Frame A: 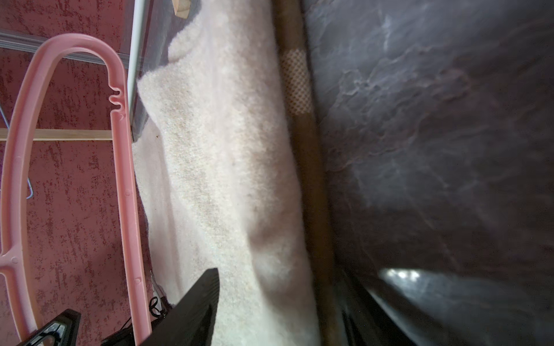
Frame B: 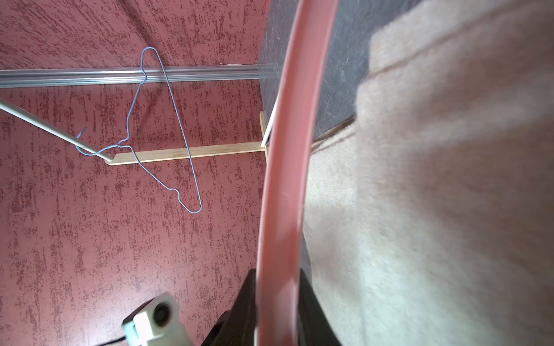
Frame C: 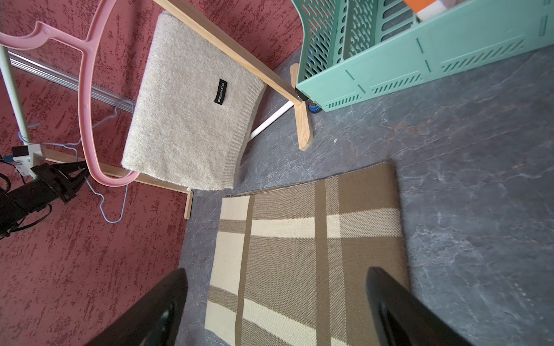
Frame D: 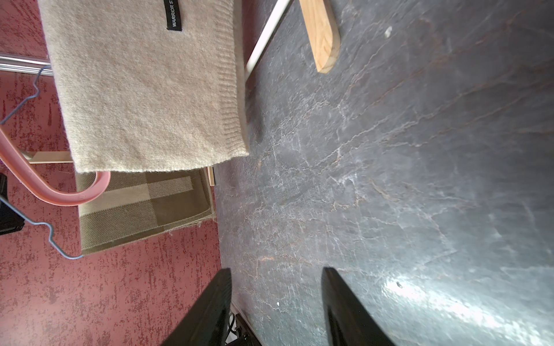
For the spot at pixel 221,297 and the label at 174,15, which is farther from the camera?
the label at 174,15
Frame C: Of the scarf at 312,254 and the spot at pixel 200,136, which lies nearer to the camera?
the scarf at 312,254
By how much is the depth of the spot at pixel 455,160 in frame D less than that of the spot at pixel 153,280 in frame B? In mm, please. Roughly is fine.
465 mm
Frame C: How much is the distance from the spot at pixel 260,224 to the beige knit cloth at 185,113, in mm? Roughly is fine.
about 261 mm
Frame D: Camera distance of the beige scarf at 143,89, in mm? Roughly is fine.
about 260 mm
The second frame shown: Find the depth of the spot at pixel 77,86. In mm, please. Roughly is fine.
about 601 mm
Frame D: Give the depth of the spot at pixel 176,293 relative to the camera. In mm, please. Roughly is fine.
about 680 mm
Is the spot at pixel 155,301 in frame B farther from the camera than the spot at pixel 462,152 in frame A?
yes
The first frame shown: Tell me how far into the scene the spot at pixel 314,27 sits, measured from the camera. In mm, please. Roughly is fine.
about 101 mm
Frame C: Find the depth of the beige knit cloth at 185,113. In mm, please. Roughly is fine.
about 390 mm
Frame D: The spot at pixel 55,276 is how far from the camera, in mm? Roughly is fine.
about 542 mm
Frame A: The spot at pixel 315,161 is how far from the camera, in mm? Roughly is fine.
about 100 mm
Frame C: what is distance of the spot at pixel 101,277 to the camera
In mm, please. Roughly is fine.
about 618 mm
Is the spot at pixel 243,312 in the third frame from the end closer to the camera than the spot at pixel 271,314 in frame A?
yes
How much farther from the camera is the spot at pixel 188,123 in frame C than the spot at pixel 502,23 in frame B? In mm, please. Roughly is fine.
297 mm
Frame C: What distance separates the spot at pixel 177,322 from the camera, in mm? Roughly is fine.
about 88 mm
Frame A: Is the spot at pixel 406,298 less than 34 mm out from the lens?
no
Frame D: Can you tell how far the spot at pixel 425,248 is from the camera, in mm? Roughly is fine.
about 148 mm
